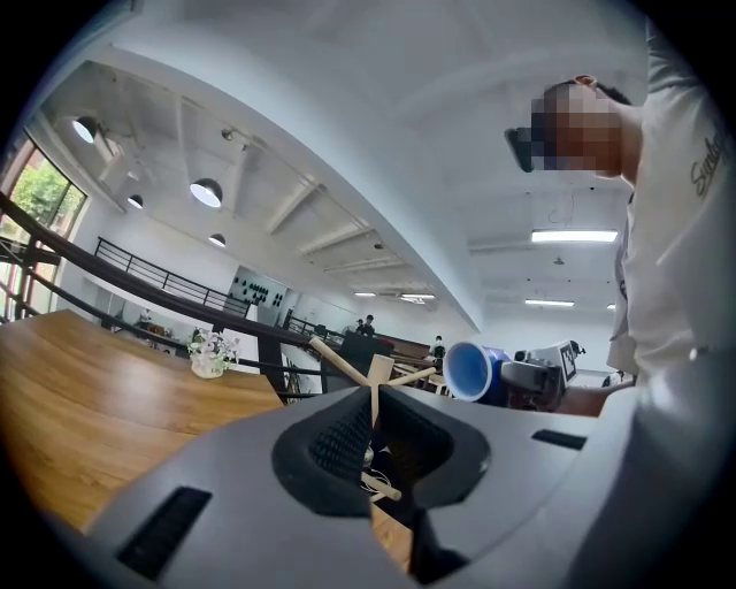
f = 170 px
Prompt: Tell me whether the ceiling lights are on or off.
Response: The long ceiling lights are on.

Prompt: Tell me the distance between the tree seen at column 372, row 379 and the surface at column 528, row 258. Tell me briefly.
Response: My estimate is 4.28 m.

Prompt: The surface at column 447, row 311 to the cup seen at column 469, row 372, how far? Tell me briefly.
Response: 5.69 m or so.

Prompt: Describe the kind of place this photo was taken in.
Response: It is a large indoor space with a high white ceiling, dark railings and a window on the left.

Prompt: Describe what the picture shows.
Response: A wide-angle view from a gripper shows its dark-padded jaws near a wooden rack with pegs, with a blue cup, a wooden table with a small vase of flowers, and a person in a light top on the right.

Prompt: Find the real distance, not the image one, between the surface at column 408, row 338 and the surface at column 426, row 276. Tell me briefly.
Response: About 3.77 m apart.

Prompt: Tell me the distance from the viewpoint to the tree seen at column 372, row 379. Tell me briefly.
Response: About 0.16 m from the camera.

